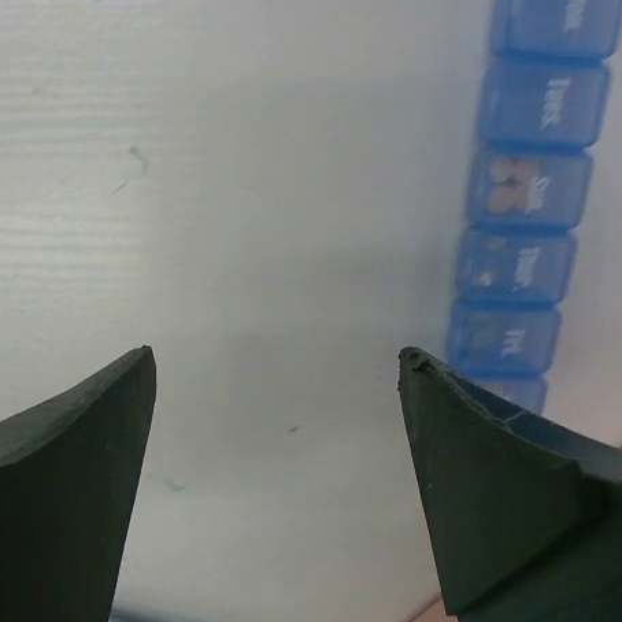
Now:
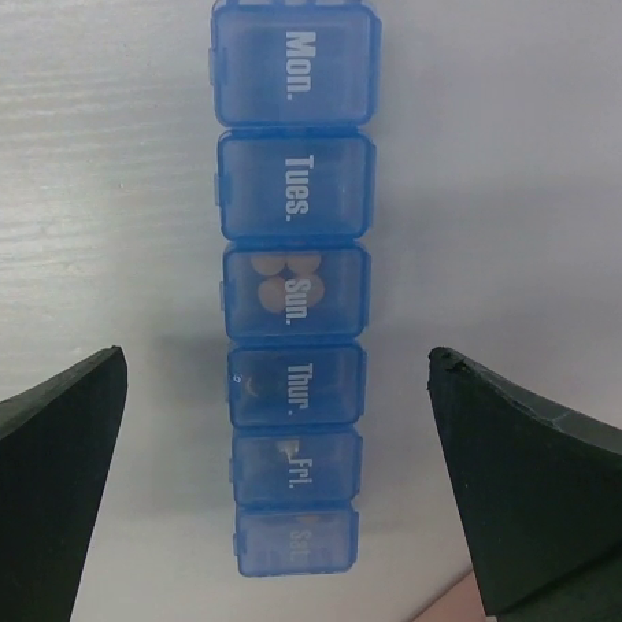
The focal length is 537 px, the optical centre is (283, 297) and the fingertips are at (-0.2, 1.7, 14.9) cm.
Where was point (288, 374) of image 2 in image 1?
[518, 257]
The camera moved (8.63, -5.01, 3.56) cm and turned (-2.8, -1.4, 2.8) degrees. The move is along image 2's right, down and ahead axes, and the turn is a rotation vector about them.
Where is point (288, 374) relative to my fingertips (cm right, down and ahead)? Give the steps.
In image 1: (518, 257)
Lens distortion: small
Without the rotation = (518, 257) rotated by (2.8, 1.4, -2.8) degrees = (532, 218)
Parallax in x = 532 − 288 = 244 px
Pixels from centre = 532 − 283 = 249 px
Depth = (focal length × move right − pixels from centre × move ahead) / parallax = (537 × 8.63 − 249 × 3.56) / 244 = (4634.31 − 886.44) / 244 = 3747.87 / 244 = 15.4 cm
Right of the camera = (x − centre x) × depth / focal length = (288 − 283) × 15.4 / 537 = 0.1 cm
Down from the camera = (y − centre y) × depth / focal length = (374 − 297) × 15.4 / 537 = 2.2 cm
Offset = (right, down, depth) − fingertips = (0.1, 2.2, 15.4) − (-0.2, 1.7, 14.9) = (0.3, 0.5, 0.5) cm
Is that point where the fingertips would close? yes
